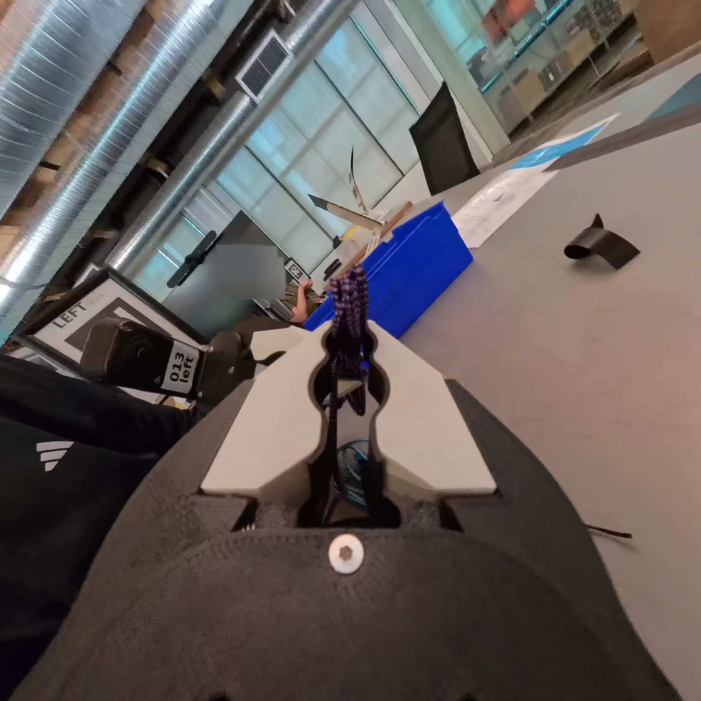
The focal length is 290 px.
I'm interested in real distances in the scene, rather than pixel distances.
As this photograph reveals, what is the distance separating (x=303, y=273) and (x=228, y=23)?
7.094ft

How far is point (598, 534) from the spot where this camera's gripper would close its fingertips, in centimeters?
15.0

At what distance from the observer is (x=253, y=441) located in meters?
0.073

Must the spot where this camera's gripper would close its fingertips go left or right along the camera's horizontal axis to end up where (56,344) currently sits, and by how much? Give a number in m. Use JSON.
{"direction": "left", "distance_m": 0.661}

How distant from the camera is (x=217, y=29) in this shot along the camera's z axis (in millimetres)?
2507

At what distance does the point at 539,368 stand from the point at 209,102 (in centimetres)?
534.7

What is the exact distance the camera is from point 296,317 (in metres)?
2.266

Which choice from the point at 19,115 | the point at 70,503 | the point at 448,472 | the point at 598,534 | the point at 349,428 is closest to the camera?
the point at 448,472

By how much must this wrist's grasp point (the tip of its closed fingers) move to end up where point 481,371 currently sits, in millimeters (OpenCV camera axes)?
(118, 34, 115)

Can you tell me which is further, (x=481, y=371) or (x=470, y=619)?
(x=481, y=371)

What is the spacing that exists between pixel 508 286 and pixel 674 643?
301 mm

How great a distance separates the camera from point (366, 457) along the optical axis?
28.9 cm

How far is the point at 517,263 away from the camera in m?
0.357

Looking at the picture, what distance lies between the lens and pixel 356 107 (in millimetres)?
4454

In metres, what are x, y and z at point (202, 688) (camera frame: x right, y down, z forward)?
(-0.018, 0.042, 0.037)

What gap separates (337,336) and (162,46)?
3.668m

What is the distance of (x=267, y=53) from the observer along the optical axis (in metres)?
3.457

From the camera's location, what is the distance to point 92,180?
9.043 ft

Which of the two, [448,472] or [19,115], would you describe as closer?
[448,472]

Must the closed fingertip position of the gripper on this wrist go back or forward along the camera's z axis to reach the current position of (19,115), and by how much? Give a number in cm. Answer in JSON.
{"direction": "forward", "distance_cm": 181.1}

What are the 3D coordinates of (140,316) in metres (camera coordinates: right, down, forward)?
(-0.544, -0.087, 0.760)

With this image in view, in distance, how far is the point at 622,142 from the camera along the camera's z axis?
37.7cm

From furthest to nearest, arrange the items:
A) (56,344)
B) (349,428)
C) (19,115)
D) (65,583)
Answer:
(19,115), (56,344), (349,428), (65,583)

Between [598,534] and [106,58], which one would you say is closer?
[598,534]

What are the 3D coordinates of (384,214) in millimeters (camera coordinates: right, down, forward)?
(271, -1090, 2364)

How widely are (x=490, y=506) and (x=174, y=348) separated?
24.5cm

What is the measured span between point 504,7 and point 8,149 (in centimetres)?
547.9
